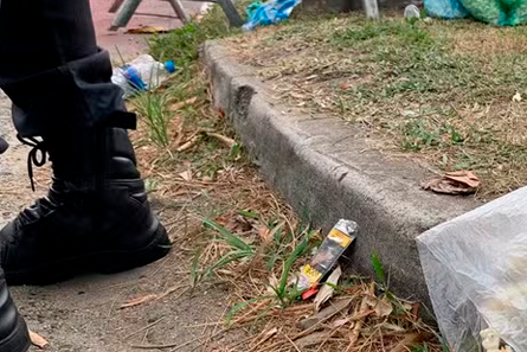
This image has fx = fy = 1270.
| the black combat boot at (x=84, y=212) distance to camera | 177 cm. |
